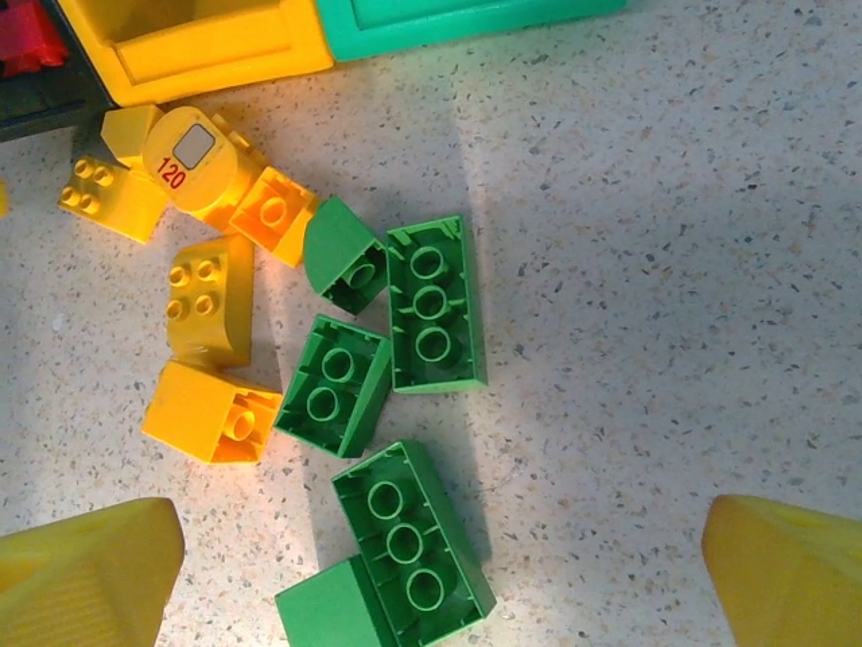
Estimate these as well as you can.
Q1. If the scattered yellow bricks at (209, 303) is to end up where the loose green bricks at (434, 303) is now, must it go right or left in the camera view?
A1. right

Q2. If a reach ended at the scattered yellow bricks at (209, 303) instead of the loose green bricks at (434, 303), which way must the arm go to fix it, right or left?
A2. right

